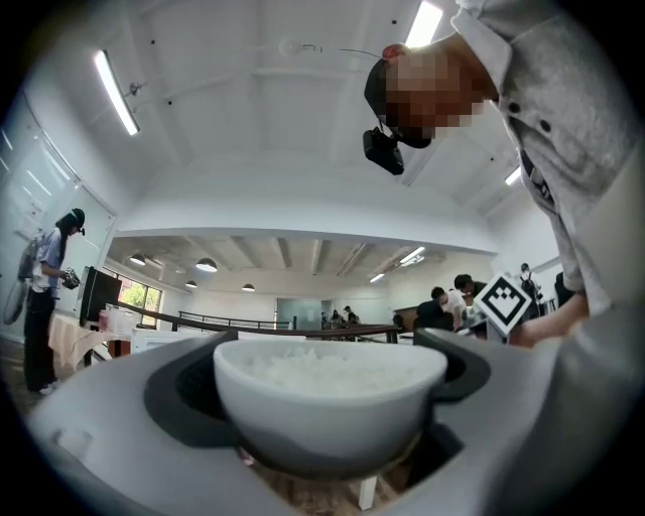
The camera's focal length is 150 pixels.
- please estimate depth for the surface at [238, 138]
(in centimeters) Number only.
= 201.7
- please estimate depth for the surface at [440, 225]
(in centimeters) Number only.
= 231.1
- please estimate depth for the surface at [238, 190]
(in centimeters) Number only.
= 198.1
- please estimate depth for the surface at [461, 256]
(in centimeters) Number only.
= 385.3
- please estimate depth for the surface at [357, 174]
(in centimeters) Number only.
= 243.1
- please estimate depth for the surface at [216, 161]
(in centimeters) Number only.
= 217.7
